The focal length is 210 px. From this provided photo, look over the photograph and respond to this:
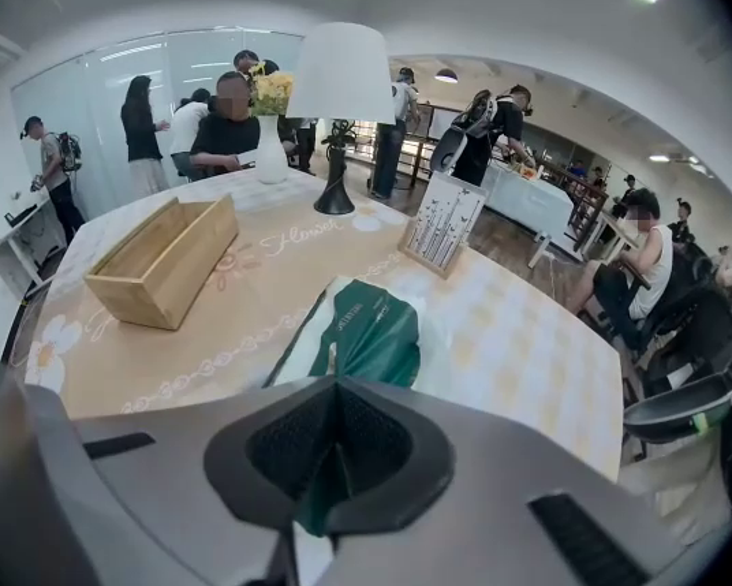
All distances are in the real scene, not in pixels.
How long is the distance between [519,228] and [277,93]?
3391 millimetres

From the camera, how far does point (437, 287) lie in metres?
0.316

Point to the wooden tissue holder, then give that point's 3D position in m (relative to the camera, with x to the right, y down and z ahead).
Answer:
[164, 260], at (-0.210, -0.032, 0.156)

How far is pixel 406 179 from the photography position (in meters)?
3.334

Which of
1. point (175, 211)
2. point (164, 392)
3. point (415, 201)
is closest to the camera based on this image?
point (164, 392)

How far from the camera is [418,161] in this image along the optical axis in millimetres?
2790

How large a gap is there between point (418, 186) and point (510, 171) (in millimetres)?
1842

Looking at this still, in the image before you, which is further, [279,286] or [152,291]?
[279,286]

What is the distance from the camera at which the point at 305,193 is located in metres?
0.513

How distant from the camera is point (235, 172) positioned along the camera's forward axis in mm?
613

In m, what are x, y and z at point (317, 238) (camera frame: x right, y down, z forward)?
(-0.088, -0.100, 0.360)

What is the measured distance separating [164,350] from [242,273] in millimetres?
147

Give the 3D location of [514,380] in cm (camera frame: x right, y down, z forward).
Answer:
(18.1, 10.6, 21.9)

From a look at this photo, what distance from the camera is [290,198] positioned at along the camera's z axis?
47.4 centimetres

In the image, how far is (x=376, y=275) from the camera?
313mm

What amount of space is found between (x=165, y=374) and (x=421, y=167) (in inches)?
161.35

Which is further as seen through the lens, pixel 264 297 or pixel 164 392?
pixel 264 297

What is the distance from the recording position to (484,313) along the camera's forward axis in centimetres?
29.1

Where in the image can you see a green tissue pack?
(365, 328)
